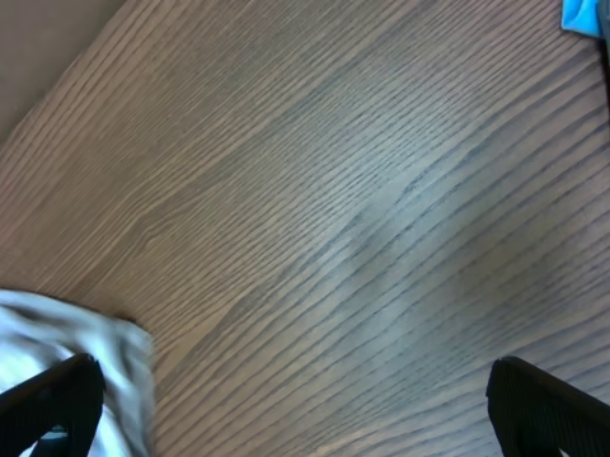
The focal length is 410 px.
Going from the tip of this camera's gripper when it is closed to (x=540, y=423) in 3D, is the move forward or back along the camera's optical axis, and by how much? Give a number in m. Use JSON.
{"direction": "back", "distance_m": 0.018}

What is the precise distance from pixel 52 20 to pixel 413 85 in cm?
28.0

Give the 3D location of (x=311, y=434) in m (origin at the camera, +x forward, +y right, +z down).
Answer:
(0.293, 0.005, 0.147)

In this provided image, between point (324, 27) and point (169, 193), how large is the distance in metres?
0.168

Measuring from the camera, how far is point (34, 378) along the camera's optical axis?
0.076 metres

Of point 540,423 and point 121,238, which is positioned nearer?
point 540,423

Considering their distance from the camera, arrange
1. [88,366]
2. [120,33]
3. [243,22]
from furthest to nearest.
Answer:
[120,33]
[243,22]
[88,366]

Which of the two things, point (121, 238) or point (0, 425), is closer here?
point (0, 425)

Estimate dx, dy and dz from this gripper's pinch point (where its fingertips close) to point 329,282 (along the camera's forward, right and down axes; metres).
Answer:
(0.190, 0.019, 0.003)

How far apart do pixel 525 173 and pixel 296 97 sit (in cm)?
15.4

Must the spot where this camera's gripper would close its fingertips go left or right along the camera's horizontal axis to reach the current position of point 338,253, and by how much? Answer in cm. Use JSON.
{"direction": "right", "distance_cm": 2.5}

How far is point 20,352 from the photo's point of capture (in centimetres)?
35.6

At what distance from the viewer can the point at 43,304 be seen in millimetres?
365

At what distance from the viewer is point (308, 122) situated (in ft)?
0.937

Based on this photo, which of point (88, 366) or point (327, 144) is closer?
point (88, 366)

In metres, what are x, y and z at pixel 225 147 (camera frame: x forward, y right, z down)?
(0.306, -0.059, -0.060)

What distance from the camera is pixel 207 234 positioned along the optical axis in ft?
1.028

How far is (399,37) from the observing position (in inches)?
10.42

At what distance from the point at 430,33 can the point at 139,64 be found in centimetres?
22.3

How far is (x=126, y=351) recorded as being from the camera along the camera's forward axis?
339mm

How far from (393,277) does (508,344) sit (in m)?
0.079

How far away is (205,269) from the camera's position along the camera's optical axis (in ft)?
1.033

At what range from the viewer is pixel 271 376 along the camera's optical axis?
0.301 meters

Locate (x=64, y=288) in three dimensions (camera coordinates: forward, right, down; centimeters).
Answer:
(36.1, -21.5, 5.4)

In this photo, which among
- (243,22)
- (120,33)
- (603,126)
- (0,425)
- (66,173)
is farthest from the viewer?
(66,173)

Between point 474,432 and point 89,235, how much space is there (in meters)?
0.329

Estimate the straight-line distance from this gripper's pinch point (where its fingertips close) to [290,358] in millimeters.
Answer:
210
